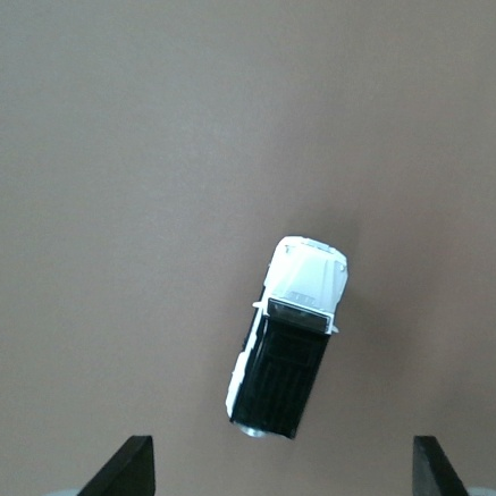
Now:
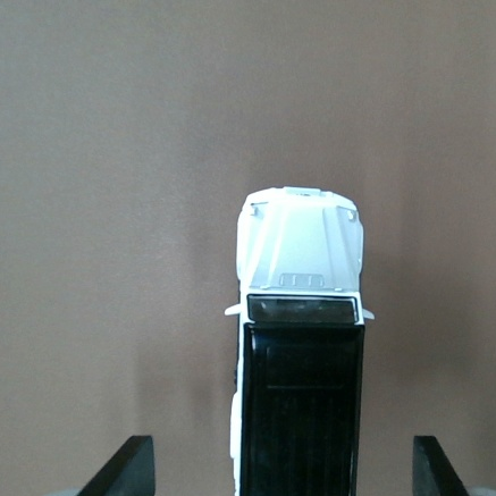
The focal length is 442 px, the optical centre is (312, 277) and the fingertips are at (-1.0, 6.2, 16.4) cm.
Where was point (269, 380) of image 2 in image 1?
[268, 350]
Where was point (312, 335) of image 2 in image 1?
[299, 332]
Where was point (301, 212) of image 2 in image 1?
[313, 258]
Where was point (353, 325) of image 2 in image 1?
[323, 333]
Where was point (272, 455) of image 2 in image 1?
[258, 392]
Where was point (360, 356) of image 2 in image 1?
[322, 351]
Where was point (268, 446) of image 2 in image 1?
[257, 386]
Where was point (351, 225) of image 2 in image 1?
[340, 274]
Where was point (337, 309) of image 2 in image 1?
[317, 321]
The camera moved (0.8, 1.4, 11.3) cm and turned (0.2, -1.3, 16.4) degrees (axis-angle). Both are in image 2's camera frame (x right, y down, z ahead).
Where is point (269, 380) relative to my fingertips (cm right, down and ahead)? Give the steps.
Match in image 1: (268, 350)
Lens distortion: small
Corrected for the turn = (268, 350) rotated by (-0.2, 1.3, -16.4) degrees = (301, 359)
Disparity in x = 301 - 269 = 32 px
Pixels from centre = 301 - 312 = -11 px
Depth = (focal length * move right - pixels from centre * move ahead) / disparity = (442 * 0.8 - (-11) * 11.3) / 32 = (353.6 - (-124.3)) / 32 = 477.9 / 32 = 14.9 cm
Right of the camera = (x - centre x) * depth / focal length = (269 - 312) * 14.9 / 442 = -1.4 cm
Down from the camera = (y - centre y) * depth / focal length = (380 - 277) * 14.9 / 442 = 3.5 cm
From the fingertips = (right, down, depth) - fingertips = (-1.4, 3.5, 14.9) - (-1.0, 6.2, 16.4) = (-0.4, -2.7, -1.5) cm
Would closing now pinch that exact spot? no
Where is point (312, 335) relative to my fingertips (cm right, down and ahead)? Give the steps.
Match in image 1: (299, 332)
Lens distortion: small
Corrected for the turn = (299, 332) rotated by (-0.2, 1.3, -16.4) degrees = (325, 334)
Disparity in x = 325 - 312 = 13 px
Pixels from centre = 325 - 312 = 13 px
Depth = (focal length * move right - pixels from centre * move ahead) / disparity = (442 * 0.8 - 13 * 11.3) / 13 = (353.6 - 146.9) / 13 = 206.7 / 13 = 15.9 cm
Right of the camera = (x - centre x) * depth / focal length = (312 - 312) * 15.9 / 442 = 0.0 cm
Down from the camera = (y - centre y) * depth / focal length = (335 - 277) * 15.9 / 442 = 2.1 cm
From the fingertips = (right, down, depth) - fingertips = (0.0, 2.1, 15.9) - (-1.0, 6.2, 16.4) = (1.0, -4.1, -0.5) cm
Would closing now pinch that exact spot? no
